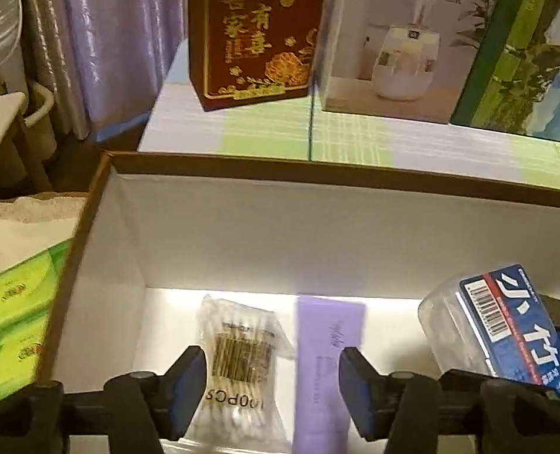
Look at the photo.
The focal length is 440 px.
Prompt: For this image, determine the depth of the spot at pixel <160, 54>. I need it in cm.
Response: 132.4cm.

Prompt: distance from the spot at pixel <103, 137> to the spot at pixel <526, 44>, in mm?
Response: 1443mm.

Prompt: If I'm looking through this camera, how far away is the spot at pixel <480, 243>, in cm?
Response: 23.4cm.

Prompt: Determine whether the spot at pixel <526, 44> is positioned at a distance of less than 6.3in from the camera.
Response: No.

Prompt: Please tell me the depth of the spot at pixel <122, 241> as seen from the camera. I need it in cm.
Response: 20.9cm.

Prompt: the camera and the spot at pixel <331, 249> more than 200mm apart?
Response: Yes.

